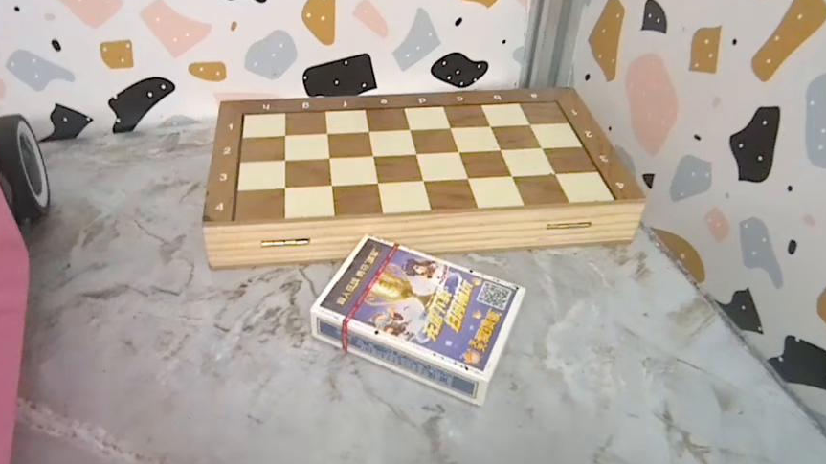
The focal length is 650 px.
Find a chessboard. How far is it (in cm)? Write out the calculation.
Location: (442, 168)
Edges: (208, 185), (625, 164)
Size in the image = √((625 - 208)² + (185 - 164)²) = 418 px
Real size ≈ 23.8 cm
Distance from the camera = focal length · real size / size in the image = 650 · 23.8 / 418 = 37.0 cm
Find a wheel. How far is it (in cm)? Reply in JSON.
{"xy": [9, 133], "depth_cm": 34.2}
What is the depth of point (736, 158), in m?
0.37
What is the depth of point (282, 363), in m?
0.30
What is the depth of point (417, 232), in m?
0.35
